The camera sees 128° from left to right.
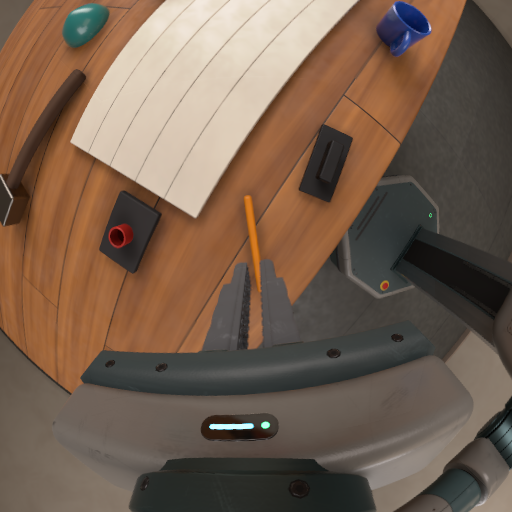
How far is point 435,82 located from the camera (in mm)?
830

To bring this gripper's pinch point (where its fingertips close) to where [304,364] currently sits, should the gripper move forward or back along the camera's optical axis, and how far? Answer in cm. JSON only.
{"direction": "back", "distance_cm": 14.3}

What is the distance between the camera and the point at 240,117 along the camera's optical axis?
9.54 inches

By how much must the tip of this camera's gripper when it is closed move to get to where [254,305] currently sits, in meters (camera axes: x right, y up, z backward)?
(-0.002, -0.056, -0.120)

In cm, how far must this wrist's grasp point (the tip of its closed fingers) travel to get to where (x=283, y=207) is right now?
11.6

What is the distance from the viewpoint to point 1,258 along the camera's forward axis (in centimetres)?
30.6

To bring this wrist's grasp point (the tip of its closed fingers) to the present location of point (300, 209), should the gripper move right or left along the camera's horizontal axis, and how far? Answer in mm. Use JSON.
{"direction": "right", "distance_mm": 58}

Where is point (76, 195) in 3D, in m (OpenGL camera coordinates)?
(-0.283, 0.095, -0.276)

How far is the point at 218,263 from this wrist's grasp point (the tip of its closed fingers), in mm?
113

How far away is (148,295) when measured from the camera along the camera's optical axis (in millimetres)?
324

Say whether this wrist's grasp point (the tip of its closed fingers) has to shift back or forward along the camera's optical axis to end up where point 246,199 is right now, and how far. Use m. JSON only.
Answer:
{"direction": "forward", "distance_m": 0.060}

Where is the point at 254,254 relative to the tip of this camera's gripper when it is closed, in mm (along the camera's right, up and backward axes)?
(-1, 18, -82)

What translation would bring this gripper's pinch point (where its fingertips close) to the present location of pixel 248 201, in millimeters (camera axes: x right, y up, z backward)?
(-8, 81, -61)

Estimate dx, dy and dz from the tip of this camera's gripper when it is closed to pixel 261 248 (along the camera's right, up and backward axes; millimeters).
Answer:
(8, 26, -95)

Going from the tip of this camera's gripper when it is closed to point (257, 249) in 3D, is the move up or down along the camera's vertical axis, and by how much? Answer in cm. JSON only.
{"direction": "up", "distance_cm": 2.4}

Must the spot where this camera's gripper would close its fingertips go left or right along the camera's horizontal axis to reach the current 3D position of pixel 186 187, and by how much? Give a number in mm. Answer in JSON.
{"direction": "left", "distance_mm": 86}

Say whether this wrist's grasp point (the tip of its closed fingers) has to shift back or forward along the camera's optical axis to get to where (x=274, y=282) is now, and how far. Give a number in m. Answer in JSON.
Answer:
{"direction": "back", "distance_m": 0.056}

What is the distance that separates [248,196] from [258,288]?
12.1cm
